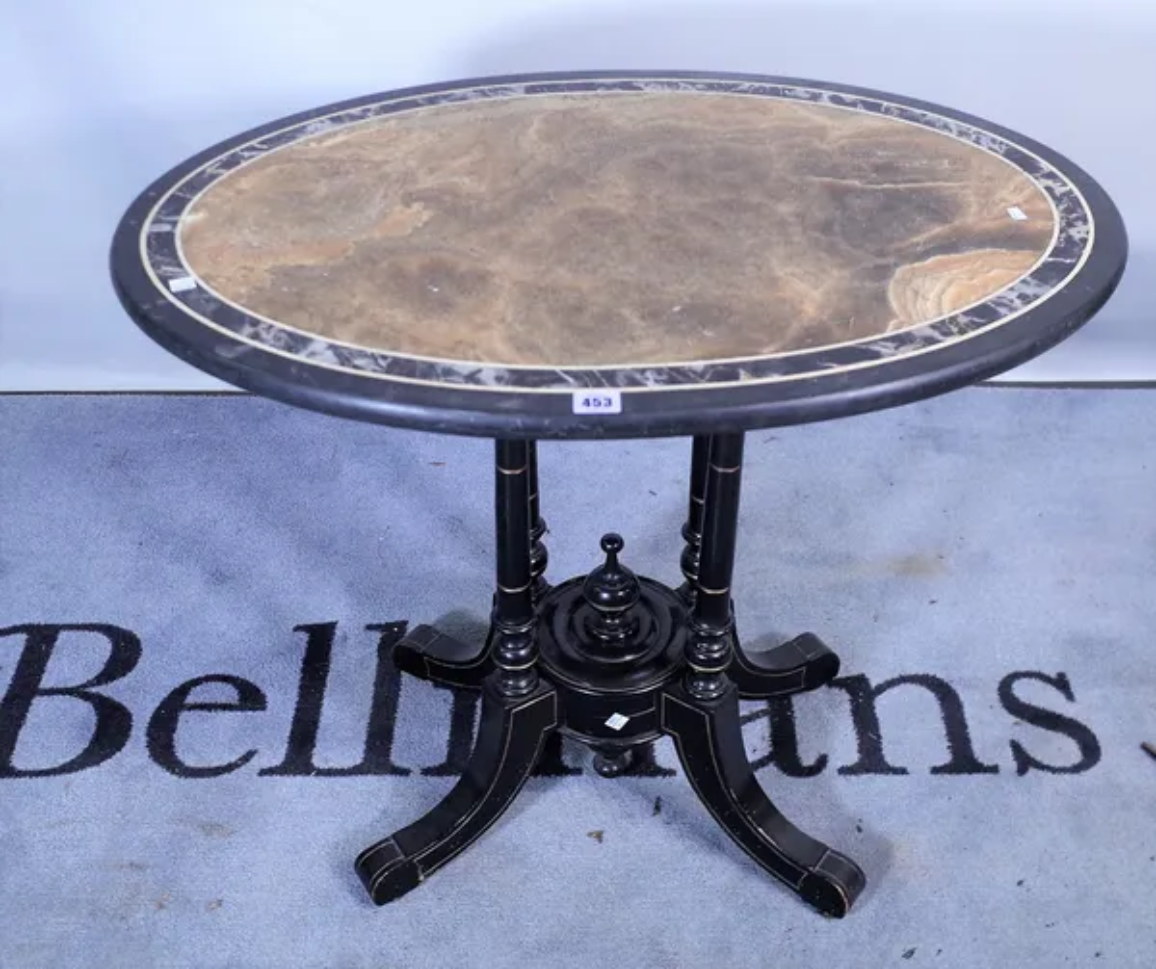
(1) From where this photo was taken, how far away is the pedestal base? Use m. Round it. Just the number.
Solution: 2.3
(2) What's the depth to the central turned finial? Use m. Round it. Just the number.
Solution: 2.3
(3) Determine the length of the table top seen at (613, 257). Use m. Round it. Just the number.
Solution: 1.0
